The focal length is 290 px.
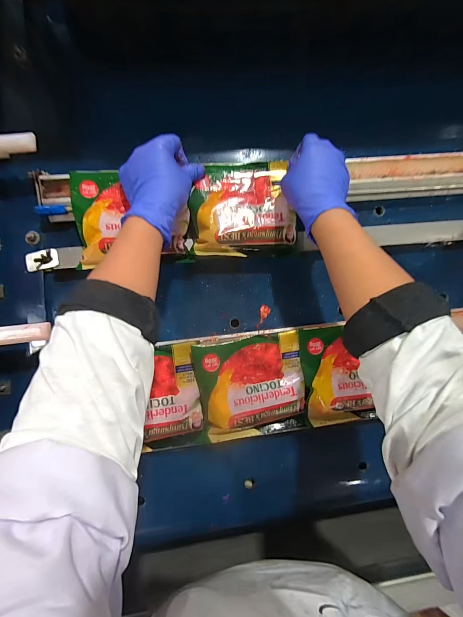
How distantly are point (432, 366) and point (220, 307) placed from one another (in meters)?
0.26

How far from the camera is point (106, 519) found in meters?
0.16

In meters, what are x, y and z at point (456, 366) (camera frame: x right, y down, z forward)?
(0.166, 0.043, 0.211)

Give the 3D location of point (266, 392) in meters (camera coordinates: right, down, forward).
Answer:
(0.046, 0.109, 0.373)

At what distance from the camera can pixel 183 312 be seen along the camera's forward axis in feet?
1.30

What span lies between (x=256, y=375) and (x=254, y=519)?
21.0cm

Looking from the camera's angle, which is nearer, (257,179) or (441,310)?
(441,310)

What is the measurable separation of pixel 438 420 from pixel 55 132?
22.40 inches

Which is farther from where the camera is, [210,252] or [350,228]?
[210,252]

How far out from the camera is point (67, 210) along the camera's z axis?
369 millimetres

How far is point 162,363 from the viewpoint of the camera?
1.191ft

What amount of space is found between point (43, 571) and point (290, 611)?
13.7 centimetres

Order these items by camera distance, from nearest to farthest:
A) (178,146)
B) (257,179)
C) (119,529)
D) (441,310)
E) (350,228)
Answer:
(119,529) → (441,310) → (350,228) → (178,146) → (257,179)

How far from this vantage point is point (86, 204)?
372 millimetres

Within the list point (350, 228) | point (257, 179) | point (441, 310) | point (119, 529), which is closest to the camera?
point (119, 529)

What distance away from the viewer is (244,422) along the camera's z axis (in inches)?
14.34

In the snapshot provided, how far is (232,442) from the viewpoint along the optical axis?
380 mm

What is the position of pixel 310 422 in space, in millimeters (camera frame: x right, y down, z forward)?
(106, 154, 386)

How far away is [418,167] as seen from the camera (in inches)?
16.45

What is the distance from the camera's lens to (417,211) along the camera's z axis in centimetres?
44.1

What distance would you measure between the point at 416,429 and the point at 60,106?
592 mm

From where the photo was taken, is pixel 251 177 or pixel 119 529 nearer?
pixel 119 529

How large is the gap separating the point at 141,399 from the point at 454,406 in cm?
23.4
